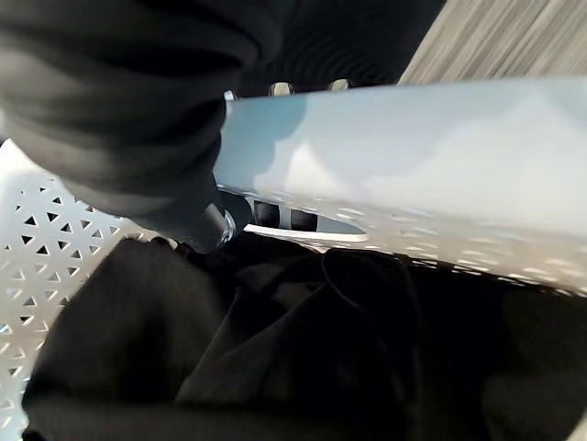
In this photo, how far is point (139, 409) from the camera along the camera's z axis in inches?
4.44

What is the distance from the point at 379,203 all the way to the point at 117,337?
134mm

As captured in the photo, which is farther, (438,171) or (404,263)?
(404,263)

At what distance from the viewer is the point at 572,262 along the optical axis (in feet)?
0.205

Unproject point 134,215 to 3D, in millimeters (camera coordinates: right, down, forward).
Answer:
(-35, -5, 70)

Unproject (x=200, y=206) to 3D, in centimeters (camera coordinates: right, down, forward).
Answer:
(-2.1, -0.8, 7.8)

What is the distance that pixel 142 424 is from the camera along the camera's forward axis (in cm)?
10.8

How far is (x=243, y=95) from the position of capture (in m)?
0.086

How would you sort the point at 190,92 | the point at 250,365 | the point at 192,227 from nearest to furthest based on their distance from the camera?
the point at 190,92 → the point at 192,227 → the point at 250,365

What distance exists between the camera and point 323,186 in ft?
0.252

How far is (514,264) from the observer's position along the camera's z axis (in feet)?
0.269

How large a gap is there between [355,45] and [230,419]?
0.119 meters

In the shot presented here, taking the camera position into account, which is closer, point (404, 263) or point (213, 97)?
point (213, 97)

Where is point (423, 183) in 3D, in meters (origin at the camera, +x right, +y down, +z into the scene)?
(0.031, -0.011, 0.062)

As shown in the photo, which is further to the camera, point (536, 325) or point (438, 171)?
point (536, 325)

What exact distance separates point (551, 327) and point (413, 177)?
9.3 cm

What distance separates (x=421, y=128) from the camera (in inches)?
2.39

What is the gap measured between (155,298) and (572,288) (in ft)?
0.539

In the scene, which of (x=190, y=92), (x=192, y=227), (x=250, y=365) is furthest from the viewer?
(x=250, y=365)

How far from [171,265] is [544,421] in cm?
16.1

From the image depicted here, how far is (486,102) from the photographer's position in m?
0.054

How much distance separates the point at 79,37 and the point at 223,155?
0.055 metres

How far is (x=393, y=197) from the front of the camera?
0.222 ft
